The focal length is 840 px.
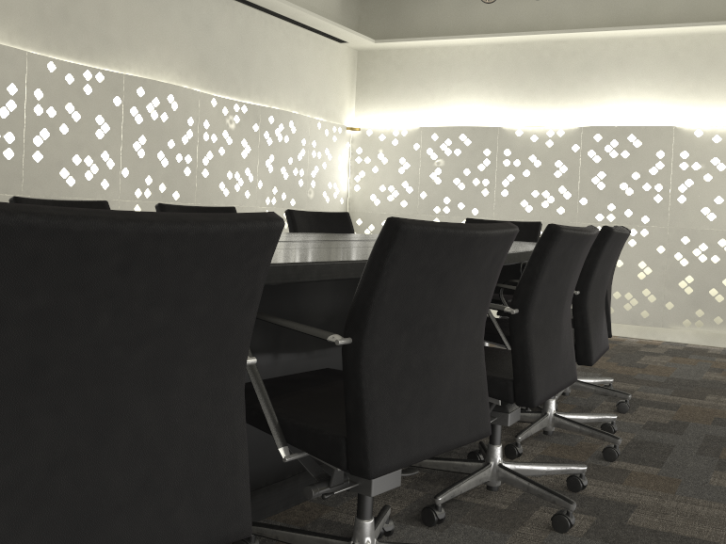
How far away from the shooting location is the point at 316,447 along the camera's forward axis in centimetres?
149

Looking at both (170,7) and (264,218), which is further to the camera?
(170,7)

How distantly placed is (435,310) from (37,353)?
2.52 feet

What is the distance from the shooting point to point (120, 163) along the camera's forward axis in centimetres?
434

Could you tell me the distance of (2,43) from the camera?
374 cm

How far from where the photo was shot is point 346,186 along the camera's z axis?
6.41m

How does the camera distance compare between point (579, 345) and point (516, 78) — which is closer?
point (579, 345)

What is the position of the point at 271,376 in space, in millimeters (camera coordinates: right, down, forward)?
(-222, 255, 2056)

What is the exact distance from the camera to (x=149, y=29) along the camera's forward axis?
452 centimetres

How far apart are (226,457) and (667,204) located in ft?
15.6

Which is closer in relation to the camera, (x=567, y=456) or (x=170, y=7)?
(x=567, y=456)

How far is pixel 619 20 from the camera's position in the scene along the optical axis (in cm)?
554

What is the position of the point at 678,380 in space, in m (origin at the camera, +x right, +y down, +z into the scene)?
(1.57, 0.54, 4.11)

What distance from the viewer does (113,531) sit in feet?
3.30

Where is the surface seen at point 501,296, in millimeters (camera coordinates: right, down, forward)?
(448, 80, 2691)

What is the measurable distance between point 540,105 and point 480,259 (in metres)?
4.52

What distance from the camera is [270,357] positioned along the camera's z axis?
2.05 m

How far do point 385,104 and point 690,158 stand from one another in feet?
7.62

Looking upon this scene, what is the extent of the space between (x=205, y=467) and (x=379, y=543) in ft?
2.29

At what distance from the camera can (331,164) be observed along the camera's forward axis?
6.19 meters

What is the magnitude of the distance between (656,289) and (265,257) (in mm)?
4720

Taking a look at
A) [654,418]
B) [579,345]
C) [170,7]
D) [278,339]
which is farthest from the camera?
[170,7]

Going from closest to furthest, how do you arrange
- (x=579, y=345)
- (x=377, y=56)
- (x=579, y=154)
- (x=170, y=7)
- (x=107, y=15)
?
(x=579, y=345)
(x=107, y=15)
(x=170, y=7)
(x=579, y=154)
(x=377, y=56)
